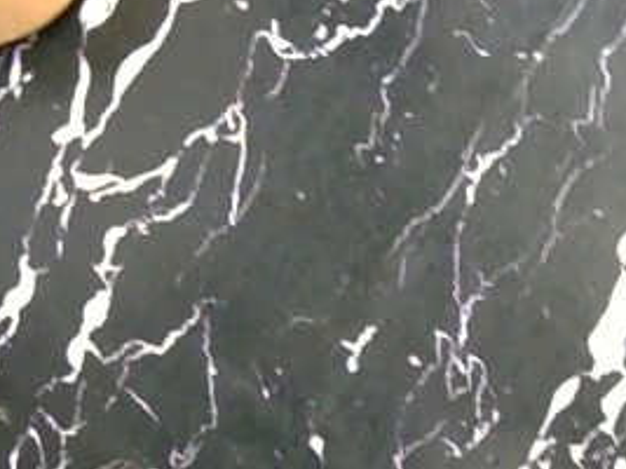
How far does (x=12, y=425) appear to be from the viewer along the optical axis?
380 mm

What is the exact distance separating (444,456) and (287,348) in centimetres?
6.4

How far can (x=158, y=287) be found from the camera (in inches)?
14.25

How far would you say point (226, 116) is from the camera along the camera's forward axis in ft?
1.18

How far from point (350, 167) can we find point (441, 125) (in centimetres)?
3.3

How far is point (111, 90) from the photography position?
1.255 feet

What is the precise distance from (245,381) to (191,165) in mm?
77

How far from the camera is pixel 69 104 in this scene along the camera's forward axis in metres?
0.39

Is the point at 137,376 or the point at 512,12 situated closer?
the point at 512,12

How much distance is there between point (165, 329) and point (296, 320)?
0.05 metres

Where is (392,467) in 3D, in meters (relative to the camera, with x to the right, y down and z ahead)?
(0.025, 0.074, 0.315)

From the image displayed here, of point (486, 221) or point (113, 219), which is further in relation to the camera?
point (113, 219)

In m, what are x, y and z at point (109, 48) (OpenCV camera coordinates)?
(-0.071, -0.065, 0.385)

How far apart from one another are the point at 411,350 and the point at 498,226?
47 mm

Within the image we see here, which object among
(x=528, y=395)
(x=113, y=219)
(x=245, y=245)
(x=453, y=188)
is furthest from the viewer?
(x=113, y=219)

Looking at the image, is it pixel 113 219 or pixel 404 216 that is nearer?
pixel 404 216

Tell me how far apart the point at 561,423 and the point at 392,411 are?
2.14 inches

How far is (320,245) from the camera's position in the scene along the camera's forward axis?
1.108 feet

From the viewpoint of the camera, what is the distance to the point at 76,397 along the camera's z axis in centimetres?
37.0

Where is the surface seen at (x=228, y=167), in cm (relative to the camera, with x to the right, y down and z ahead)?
(-2.7, -2.2, 35.7)

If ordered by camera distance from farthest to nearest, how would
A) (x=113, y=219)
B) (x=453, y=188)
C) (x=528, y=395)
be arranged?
1. (x=113, y=219)
2. (x=453, y=188)
3. (x=528, y=395)

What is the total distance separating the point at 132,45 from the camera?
38.1cm

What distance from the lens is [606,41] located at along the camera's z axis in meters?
0.31
